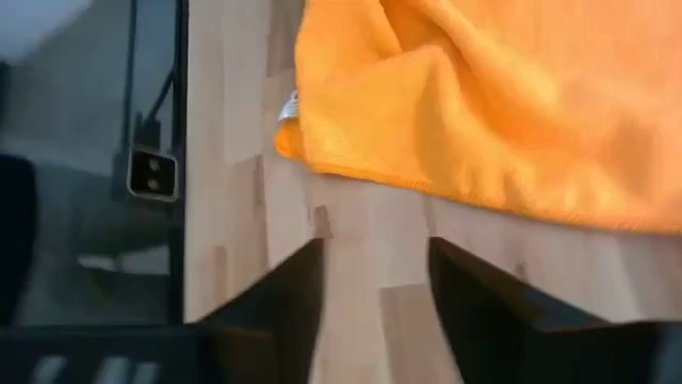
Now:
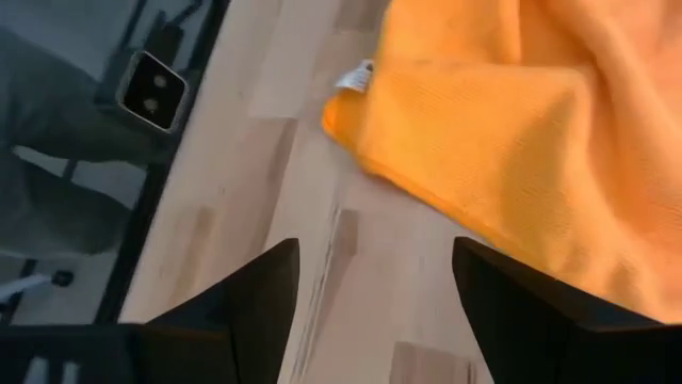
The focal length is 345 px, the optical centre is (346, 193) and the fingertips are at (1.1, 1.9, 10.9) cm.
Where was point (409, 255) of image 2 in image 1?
[370, 224]
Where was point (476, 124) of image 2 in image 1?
[382, 109]
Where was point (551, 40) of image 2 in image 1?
[415, 27]
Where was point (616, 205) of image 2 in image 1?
[495, 131]
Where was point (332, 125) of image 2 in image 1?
[287, 149]
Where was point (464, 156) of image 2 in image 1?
[383, 136]
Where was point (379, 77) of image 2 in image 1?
[303, 101]
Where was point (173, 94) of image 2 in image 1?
[167, 172]
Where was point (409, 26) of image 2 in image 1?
[314, 54]
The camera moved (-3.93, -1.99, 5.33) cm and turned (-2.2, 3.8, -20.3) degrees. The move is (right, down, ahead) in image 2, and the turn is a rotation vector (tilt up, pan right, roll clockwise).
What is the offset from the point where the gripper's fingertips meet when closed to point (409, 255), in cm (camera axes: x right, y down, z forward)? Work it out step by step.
In image 1: (370, 224)
Lens distortion: small
With the camera's turn undone = (370, 224) rotated by (2.2, -3.8, 20.3) degrees = (338, 213)
Disparity in x = 338 − 409 = -71 px
Pixels from centre = 338 − 346 = -8 px
Depth = (focal length × move right − pixels from centre × move ahead) ÷ disparity = (345 × (-3.93) − (-8) × 5.33) ÷ (-71) = (-1355.85 − (-42.64)) ÷ (-71) = -1313.21 ÷ (-71) = 18.5 cm
Right of the camera = (x − centre x) × depth ÷ focal length = (409 − 346) × 18.5 ÷ 345 = 3.4 cm
Down from the camera = (y − centre y) × depth ÷ focal length = (255 − 193) × 18.5 ÷ 345 = 3.3 cm
Offset = (right, down, depth) − fingertips = (3.4, 3.3, 18.5) − (1.1, 1.9, 10.9) = (2.3, 1.4, 7.6) cm
Would closing now pinch that exact spot? no
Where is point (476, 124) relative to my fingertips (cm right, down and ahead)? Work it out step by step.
In image 1: (382, 109)
Lens distortion: small
With the camera's turn undone = (382, 109) rotated by (2.2, -3.8, 20.3) degrees = (389, 110)
Disparity in x = 389 − 476 = -87 px
Pixels from centre = 389 − 346 = 43 px
Depth = (focal length × move right − pixels from centre × move ahead) ÷ disparity = (345 × (-3.93) − 43 × 5.33) ÷ (-87) = (-1355.85 − 229.19) ÷ (-87) = -1585.04 ÷ (-87) = 18.2 cm
Right of the camera = (x − centre x) × depth ÷ focal length = (476 − 346) × 18.2 ÷ 345 = 6.9 cm
Down from the camera = (y − centre y) × depth ÷ focal length = (124 − 193) × 18.2 ÷ 345 = -3.6 cm
Offset = (right, down, depth) − fingertips = (6.9, -3.6, 18.2) − (1.1, 1.9, 10.9) = (5.8, -5.5, 7.3) cm
Would closing now pinch that exact spot? no
